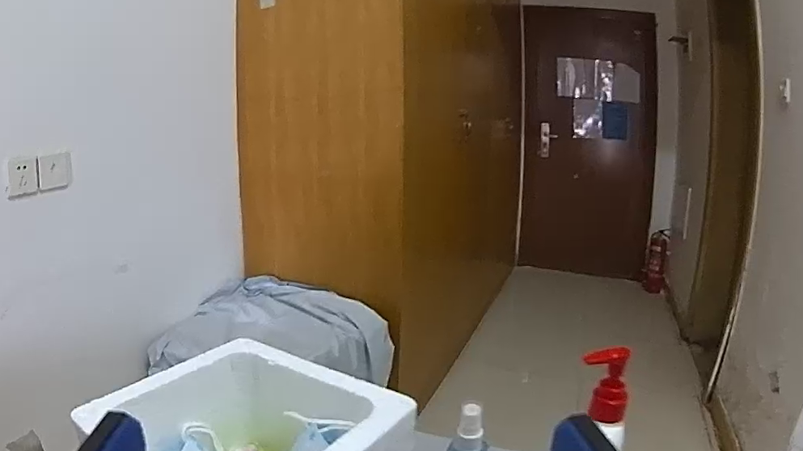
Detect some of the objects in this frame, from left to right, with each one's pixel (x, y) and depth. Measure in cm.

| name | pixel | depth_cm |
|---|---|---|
| white wall socket | [22, 172] | 94.1 |
| white wall socket | [54, 169] | 102.3 |
| gray fabric cover | [323, 327] | 139.9 |
| brown door | [591, 78] | 315.1 |
| red fire extinguisher | [656, 261] | 309.3 |

